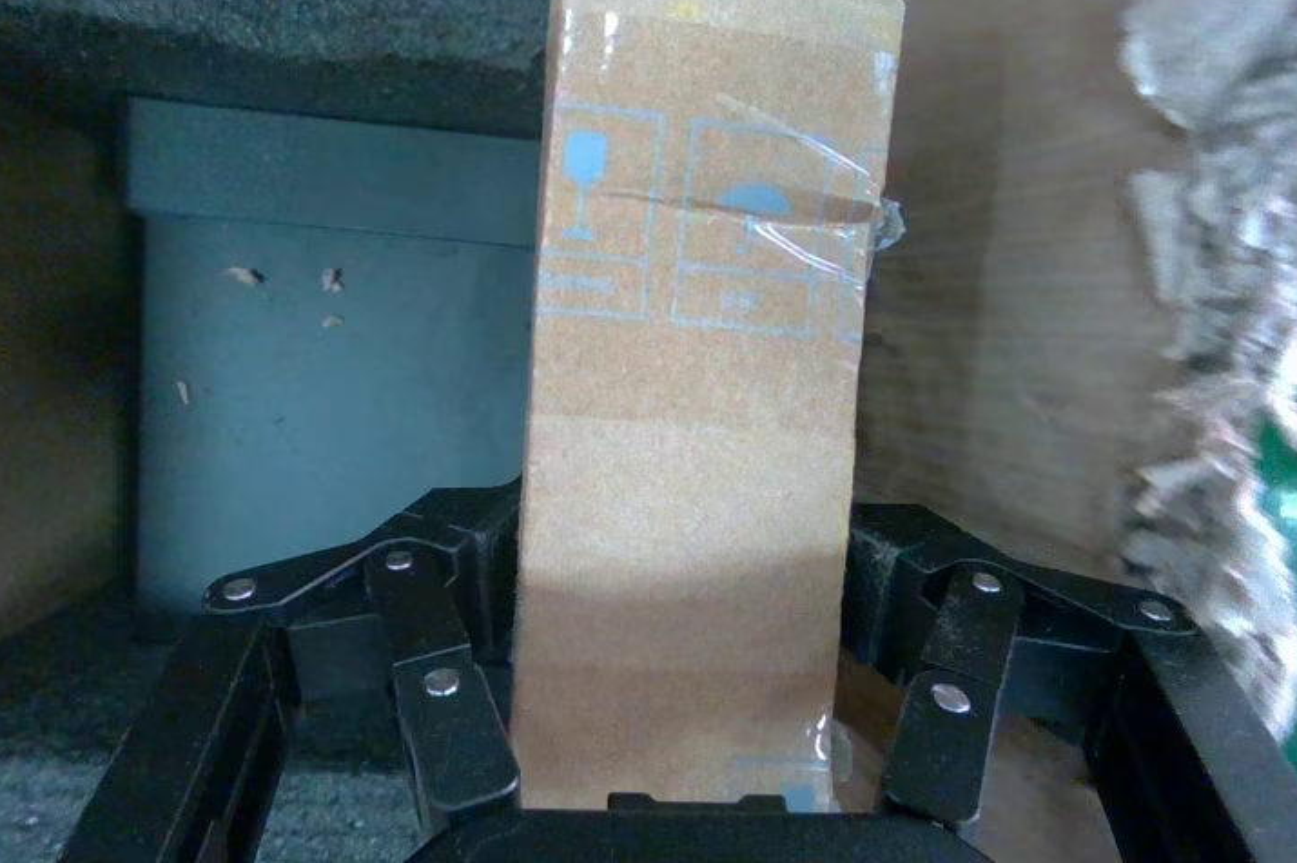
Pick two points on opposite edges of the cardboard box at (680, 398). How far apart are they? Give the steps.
Actual span ≈ 5.1 cm
Endpoints: (532, 389), (852, 410)
Span in the image = √((852 − 532)² + (410 − 389)²) = 321 px
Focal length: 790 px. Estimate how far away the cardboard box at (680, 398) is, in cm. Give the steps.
Depth = focal length × actual span ÷ span in the image = 790 × 5.1 ÷ 321 = 12.6 cm
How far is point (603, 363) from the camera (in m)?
0.123
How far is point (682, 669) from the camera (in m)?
0.128
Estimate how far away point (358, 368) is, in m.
0.310
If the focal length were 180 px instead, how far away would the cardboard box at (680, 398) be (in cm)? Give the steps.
Depth = focal length × actual span ÷ span in the image = 180 × 5.1 ÷ 321 = 2.9 cm
